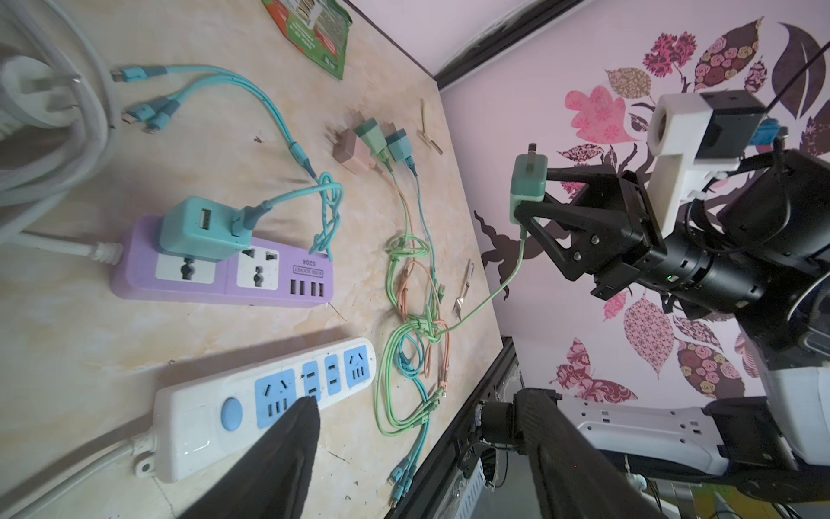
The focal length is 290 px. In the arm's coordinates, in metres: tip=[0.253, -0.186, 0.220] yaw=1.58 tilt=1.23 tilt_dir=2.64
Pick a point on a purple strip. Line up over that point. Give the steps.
Purple strip: at (134, 278)
Where the gripper would land: (189, 417)
Error right in the image ≈ -0.054 m
Error up in the image ≈ 0.072 m
Image right, in the arm's axes = (cos(yaw), sin(yaw)) = (cos(1.58), sin(1.58)) = (-0.009, 1.000)
Image up, in the arm's axes = (-sin(yaw), cos(yaw)) = (-1.000, -0.009)
Move = error right × image right + error up × image up = -0.054 × (-0.009, 1.000) + 0.072 × (-1.000, -0.009) = (-0.072, -0.055) m
Goal = tip + move = (0.253, -0.186) + (-0.072, -0.055) = (0.181, -0.241) m
Distance to move = √((-0.072)² + (-0.055)²) = 0.091 m
Lined up already (within 0.02 m)? 0.091 ≥ 0.02, so no
